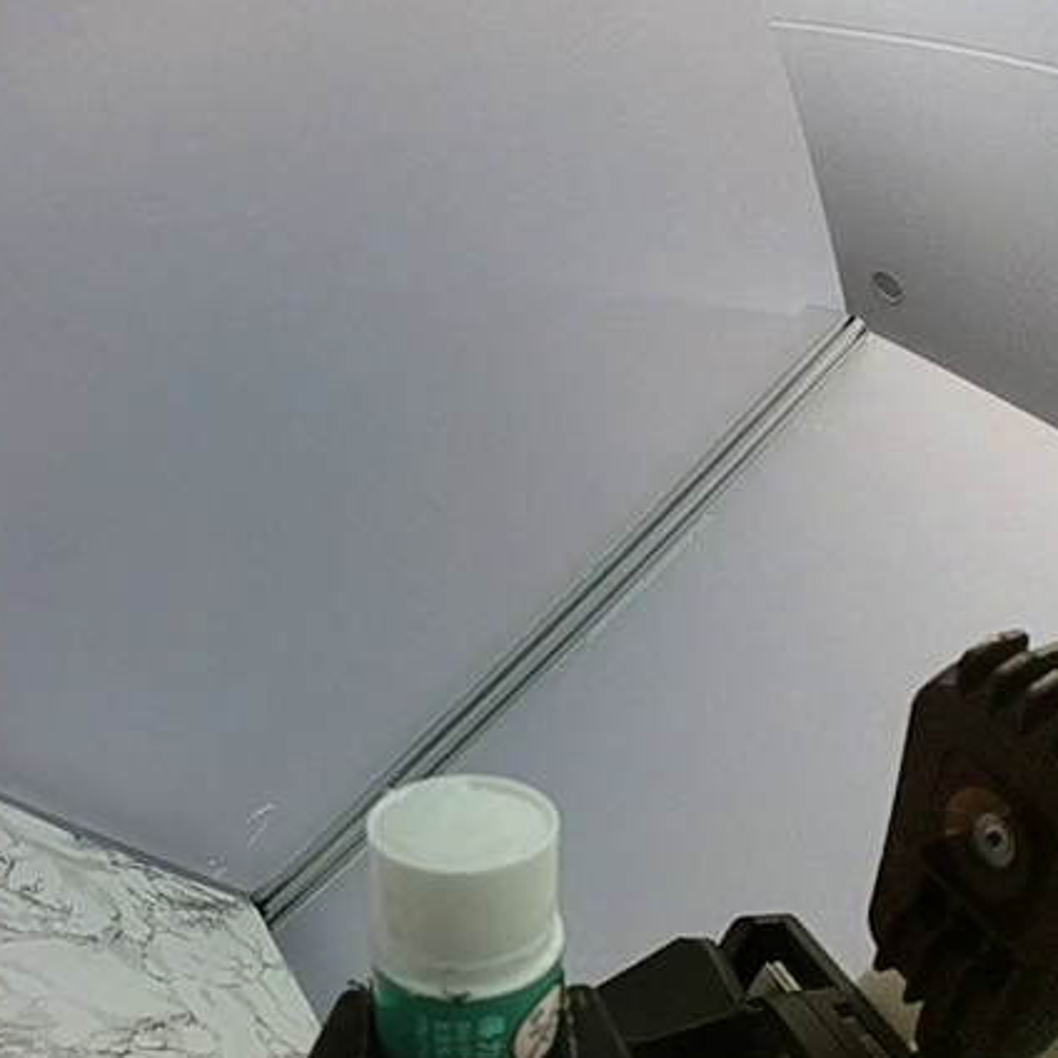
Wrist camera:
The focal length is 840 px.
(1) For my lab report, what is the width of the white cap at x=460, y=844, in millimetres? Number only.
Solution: 16
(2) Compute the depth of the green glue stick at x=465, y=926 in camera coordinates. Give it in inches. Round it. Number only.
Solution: 3
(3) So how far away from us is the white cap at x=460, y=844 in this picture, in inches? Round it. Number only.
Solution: 3
